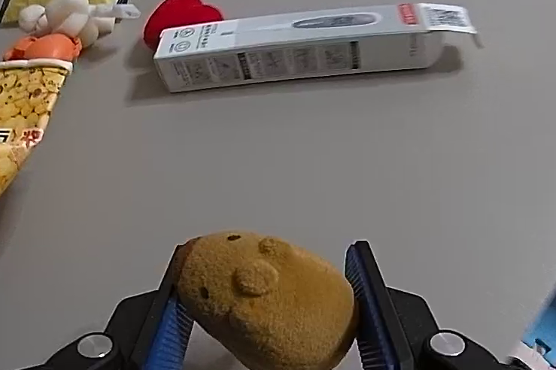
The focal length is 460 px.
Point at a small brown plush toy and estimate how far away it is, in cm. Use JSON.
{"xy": [270, 305], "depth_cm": 8.9}
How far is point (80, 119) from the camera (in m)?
0.25
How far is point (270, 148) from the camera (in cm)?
21.5
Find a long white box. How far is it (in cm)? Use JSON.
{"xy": [308, 50], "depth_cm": 22.5}
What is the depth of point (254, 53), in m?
0.23
